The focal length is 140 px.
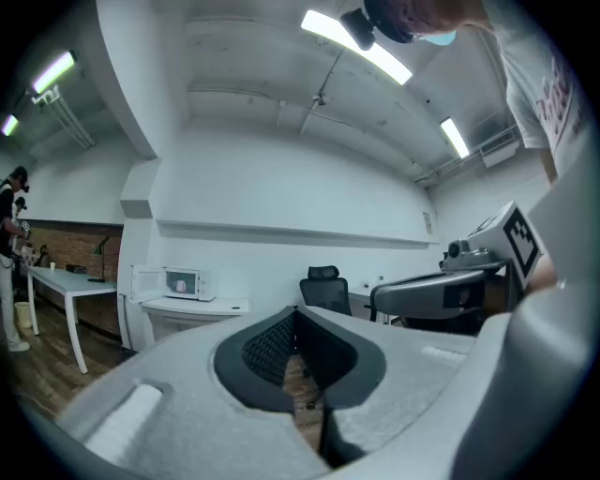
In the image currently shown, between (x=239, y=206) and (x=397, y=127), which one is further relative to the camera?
(x=397, y=127)

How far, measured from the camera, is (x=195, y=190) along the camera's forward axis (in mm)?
1325

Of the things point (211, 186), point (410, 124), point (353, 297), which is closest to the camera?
point (211, 186)

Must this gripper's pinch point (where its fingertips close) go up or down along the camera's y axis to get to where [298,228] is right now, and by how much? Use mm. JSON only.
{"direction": "up", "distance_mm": 150}

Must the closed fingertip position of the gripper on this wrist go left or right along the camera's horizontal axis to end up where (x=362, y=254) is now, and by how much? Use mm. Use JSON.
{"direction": "right", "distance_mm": 968}

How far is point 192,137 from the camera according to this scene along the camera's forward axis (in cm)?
142.7

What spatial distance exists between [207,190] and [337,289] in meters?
1.809

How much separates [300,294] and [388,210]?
2.090 m

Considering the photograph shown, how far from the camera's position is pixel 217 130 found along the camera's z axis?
157.1 cm

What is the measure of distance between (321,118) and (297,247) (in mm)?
1994

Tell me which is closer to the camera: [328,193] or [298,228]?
[298,228]

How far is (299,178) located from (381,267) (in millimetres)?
1877

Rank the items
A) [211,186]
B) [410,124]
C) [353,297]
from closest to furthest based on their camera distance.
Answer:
[211,186], [353,297], [410,124]

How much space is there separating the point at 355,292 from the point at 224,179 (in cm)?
205.2

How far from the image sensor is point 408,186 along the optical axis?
2812mm

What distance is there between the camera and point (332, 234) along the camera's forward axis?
6.002ft

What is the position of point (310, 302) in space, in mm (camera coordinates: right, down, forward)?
(133, 681, 1379)

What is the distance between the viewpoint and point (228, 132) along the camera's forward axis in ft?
5.297

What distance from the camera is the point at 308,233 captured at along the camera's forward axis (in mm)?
1805

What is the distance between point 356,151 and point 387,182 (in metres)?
0.886

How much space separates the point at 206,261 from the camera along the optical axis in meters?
1.359

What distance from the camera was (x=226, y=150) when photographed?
1.548 m

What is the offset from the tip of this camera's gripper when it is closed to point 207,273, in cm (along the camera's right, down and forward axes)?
(-74.2, 24.6, 90.8)

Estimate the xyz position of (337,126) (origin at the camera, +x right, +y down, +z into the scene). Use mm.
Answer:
(651, -1799, 1904)

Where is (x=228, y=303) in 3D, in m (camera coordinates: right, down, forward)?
(-0.580, 0.558, 1.046)

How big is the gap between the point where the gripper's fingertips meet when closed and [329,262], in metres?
1.773
